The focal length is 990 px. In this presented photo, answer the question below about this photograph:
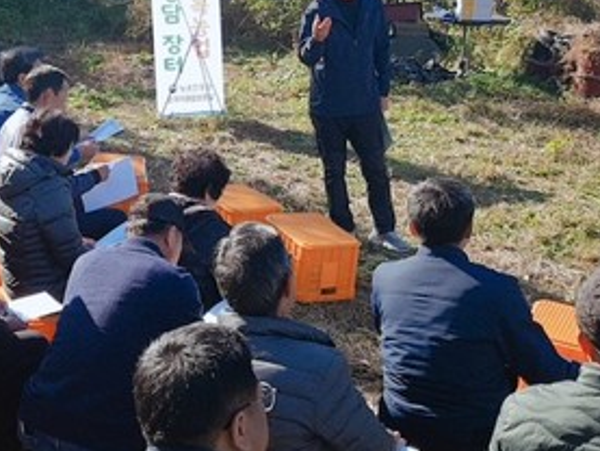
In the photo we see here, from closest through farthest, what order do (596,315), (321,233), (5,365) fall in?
(596,315)
(5,365)
(321,233)

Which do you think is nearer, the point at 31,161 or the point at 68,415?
the point at 68,415

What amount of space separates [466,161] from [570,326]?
444cm

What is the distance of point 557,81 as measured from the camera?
11.2 m

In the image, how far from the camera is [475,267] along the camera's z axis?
3238 mm

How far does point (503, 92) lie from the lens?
36.0 ft

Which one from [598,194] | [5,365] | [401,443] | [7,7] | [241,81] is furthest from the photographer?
[7,7]

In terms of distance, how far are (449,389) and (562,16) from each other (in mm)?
10122

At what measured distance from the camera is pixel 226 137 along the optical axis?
8882 millimetres

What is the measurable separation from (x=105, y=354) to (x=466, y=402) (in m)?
1.13

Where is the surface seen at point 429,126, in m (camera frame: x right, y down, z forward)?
(1.26, -0.96, 9.65)

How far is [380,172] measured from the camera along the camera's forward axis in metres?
6.19

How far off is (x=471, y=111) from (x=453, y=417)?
7411mm

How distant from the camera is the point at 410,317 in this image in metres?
3.22

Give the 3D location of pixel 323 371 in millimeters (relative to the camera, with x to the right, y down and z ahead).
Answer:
(61, 383, 2623)

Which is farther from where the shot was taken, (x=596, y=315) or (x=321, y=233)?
(x=321, y=233)

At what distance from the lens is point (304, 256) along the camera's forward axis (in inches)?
204

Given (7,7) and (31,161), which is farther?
(7,7)

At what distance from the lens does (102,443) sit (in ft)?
9.66

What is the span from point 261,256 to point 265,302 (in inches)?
5.0

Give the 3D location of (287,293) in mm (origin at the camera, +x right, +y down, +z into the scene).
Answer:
(-37, 187, 2746)

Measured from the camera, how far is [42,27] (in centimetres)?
1493

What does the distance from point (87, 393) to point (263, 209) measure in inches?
106
